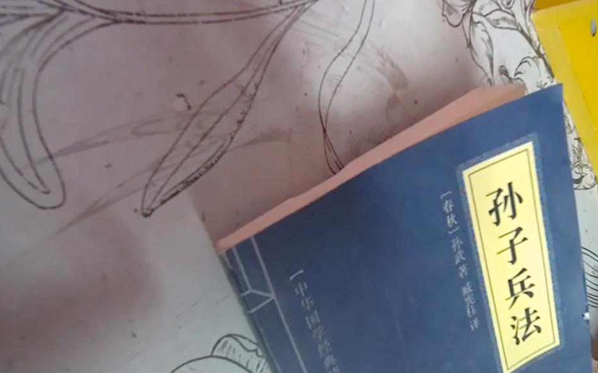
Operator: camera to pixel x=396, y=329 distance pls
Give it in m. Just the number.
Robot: 0.147
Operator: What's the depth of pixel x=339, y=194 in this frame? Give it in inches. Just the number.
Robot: 5.1
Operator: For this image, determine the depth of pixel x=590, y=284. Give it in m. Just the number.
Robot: 0.290
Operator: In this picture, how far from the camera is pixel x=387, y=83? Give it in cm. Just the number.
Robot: 16.8
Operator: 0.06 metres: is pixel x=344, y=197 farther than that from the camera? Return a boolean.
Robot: True
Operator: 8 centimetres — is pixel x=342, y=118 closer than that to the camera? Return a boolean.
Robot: False
